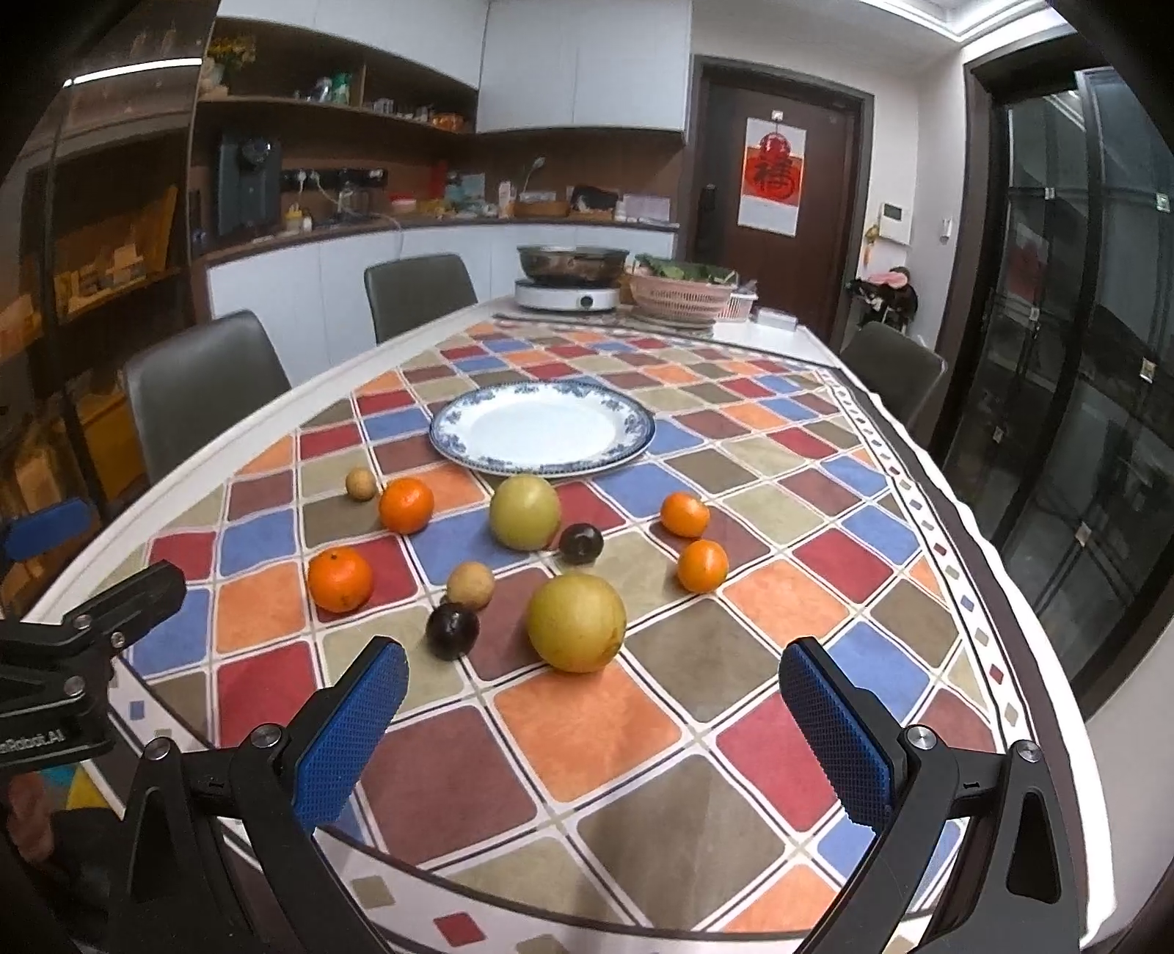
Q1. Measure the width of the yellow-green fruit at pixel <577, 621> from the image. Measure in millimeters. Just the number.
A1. 47

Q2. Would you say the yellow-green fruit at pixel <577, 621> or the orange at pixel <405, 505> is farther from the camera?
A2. orange

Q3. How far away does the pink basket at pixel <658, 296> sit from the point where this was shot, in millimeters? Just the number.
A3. 841

